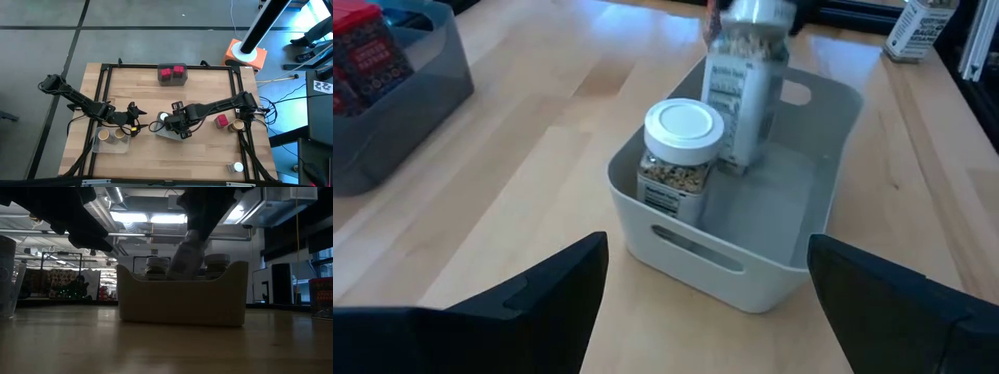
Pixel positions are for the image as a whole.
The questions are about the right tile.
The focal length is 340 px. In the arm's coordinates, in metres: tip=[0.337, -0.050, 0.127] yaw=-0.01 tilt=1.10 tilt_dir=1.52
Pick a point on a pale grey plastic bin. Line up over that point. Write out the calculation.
Pale grey plastic bin: pixel (750, 286)
Spot straight below the gripper: (669, 369)
Offset right in the image ≈ 0.045 m
Offset up in the image ≈ 0.033 m
Image right, in the arm's axes = (cos(yaw), sin(yaw)) = (cos(-0.01), sin(-0.01)) = (1.000, -0.010)
Image up, in the arm's axes = (-sin(yaw), cos(yaw)) = (0.010, 1.000)
Move = offset right × image right + offset up × image up = 0.045 × (1.000, -0.010) + 0.033 × (0.010, 1.000) = (0.045, 0.033) m
New position = tip + move = (0.337, -0.050) + (0.045, 0.033) = (0.382, -0.017) m
Length of the move = √(0.045² + 0.033²) = 0.056 m
Lined up before the move (within 0.02 m)? 0.056 ≥ 0.02, so no
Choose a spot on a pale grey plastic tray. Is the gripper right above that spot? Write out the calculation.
Pale grey plastic tray: pixel (807, 187)
Spot straight below the gripper: (669, 369)
Offset right in the image ≈ 0.124 m
Offset up in the image ≈ 0.152 m
Image right, in the arm's axes = (cos(yaw), sin(yaw)) = (cos(-0.01), sin(-0.01)) = (1.000, -0.010)
Image up, in the arm's axes = (-sin(yaw), cos(yaw)) = (0.010, 1.000)
Move = offset right × image right + offset up × image up = 0.124 × (1.000, -0.010) + 0.152 × (0.010, 1.000) = (0.126, 0.151) m
New position = tip + move = (0.337, -0.050) + (0.126, 0.151) = (0.463, 0.101) m
Length of the move = √(0.126² + 0.151²) = 0.197 m
Lined up (within 0.02 m)? 0.197 ≥ 0.02, so no
